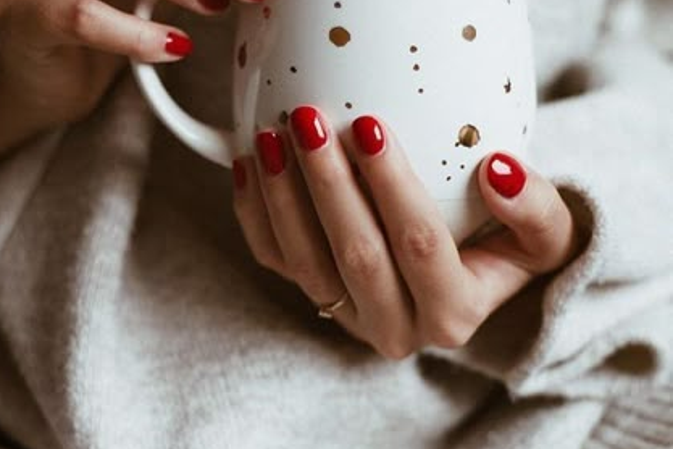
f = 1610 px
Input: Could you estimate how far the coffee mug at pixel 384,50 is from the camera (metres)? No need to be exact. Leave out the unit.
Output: 0.49
